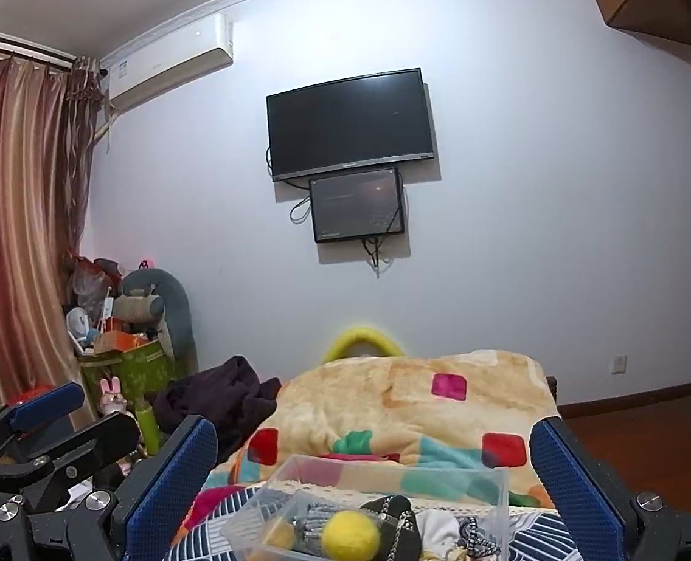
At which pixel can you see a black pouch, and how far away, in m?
(396, 529), 0.257 m

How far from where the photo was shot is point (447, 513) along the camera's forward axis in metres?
0.314

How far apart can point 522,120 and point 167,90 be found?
1.836 metres

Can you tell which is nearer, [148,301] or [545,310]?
[545,310]

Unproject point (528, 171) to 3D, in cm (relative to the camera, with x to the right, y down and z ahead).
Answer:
(77.8, -48.8, 144.4)

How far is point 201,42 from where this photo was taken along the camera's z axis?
1.552 metres

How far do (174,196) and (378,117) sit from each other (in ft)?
3.596

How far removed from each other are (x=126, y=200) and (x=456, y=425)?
6.722ft

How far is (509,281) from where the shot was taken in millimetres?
1513

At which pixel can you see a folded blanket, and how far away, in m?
[412,394], 0.808 m

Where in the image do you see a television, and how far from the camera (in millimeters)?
(351, 122), 1516 millimeters

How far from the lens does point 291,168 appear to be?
159.1 centimetres

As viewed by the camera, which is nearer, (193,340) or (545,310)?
(545,310)

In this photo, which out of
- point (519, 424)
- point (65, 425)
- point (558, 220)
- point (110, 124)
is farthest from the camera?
point (110, 124)

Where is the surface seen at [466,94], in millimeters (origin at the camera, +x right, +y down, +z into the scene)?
(514, -837, 1463)

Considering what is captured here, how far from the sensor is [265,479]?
692 mm

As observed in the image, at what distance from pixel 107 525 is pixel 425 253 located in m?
1.578

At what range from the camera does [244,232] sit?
68.42 inches

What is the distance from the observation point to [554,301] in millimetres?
1477

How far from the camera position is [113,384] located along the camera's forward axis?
103.4 cm
